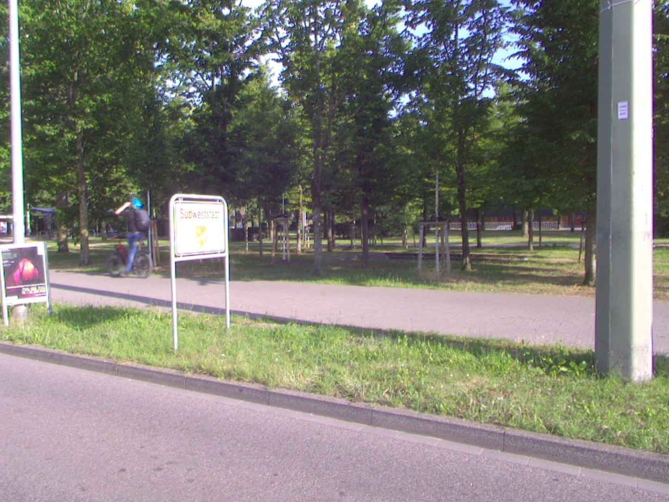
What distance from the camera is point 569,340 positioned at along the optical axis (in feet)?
20.8

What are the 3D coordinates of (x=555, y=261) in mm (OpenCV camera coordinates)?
(7336, 312, 18573)

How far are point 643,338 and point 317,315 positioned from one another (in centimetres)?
427

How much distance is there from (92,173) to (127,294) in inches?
373

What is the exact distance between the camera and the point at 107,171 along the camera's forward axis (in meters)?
18.7

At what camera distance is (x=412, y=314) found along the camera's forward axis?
7885 millimetres

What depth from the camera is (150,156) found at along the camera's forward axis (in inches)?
620

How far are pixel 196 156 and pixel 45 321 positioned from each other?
6845mm

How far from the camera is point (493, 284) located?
11245mm

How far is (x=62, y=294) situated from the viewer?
10.4m

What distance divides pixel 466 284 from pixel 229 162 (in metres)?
6.96

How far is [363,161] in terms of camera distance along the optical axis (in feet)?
52.8

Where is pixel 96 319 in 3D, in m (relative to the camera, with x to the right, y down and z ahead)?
(-3.54, 0.99, 7.69)

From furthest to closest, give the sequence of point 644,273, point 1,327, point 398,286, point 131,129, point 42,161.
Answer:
point 131,129 → point 42,161 → point 398,286 → point 1,327 → point 644,273

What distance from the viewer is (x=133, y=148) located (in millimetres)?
15312

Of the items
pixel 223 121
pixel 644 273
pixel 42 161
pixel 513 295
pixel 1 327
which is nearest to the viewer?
pixel 644 273

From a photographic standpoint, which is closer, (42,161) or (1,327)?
(1,327)

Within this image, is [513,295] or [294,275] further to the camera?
[294,275]

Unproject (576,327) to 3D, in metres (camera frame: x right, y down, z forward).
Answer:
(3.04, 0.93, 7.06)

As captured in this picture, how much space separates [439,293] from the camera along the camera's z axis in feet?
32.4

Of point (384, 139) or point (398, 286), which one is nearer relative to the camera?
point (398, 286)

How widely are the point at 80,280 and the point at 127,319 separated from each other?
20.0 ft

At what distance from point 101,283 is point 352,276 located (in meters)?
5.82
